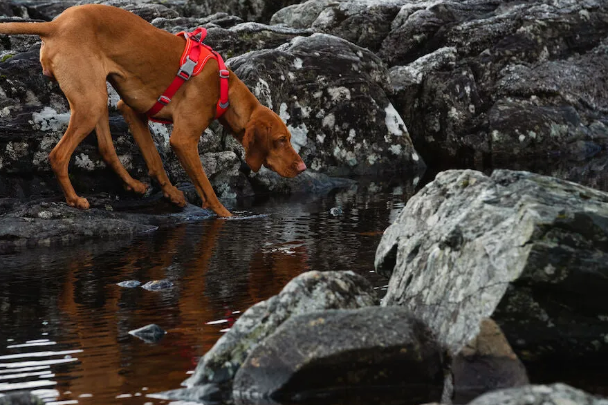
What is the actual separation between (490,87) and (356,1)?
5825mm

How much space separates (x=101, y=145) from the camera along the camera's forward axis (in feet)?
69.6

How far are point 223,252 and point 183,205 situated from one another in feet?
18.1

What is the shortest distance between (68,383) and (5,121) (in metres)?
13.6

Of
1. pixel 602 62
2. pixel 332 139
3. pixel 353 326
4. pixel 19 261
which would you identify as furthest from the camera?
pixel 602 62

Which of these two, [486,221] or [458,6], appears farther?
[458,6]

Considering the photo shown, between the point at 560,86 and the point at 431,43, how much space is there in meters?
3.04

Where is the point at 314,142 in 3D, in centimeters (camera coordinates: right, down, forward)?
(17, -99, 2883)

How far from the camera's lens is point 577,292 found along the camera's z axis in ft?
28.2

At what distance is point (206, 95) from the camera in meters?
20.4

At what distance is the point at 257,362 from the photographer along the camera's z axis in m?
8.25

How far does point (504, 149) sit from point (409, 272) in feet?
74.0

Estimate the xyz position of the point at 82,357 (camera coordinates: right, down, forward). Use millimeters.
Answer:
(-1216, 853, 9550)

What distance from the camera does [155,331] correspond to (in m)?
10.4

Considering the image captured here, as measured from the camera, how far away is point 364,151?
29646 mm

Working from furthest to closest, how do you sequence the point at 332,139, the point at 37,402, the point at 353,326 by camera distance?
the point at 332,139, the point at 353,326, the point at 37,402

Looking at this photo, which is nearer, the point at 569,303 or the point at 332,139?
the point at 569,303

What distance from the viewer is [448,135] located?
33.5 metres

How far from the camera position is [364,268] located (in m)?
14.0

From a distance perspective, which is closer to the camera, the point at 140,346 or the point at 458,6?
the point at 140,346

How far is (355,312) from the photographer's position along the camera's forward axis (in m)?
8.58

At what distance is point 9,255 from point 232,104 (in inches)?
175

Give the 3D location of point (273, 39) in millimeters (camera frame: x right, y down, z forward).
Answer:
(-551, -2952, 31500)
